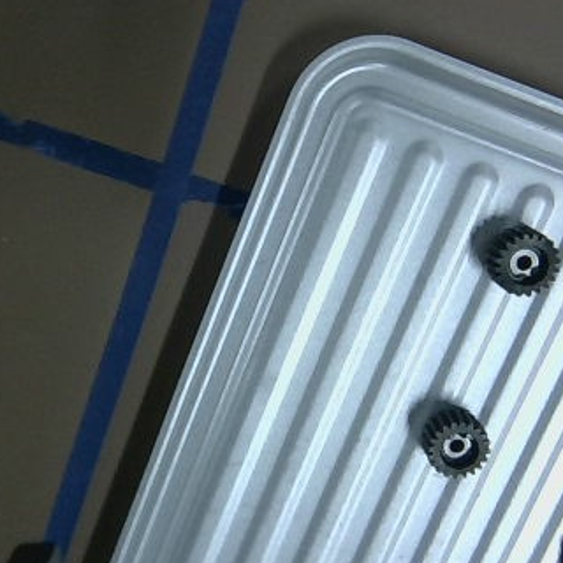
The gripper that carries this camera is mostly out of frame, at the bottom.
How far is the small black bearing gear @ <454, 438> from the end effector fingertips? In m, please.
0.137
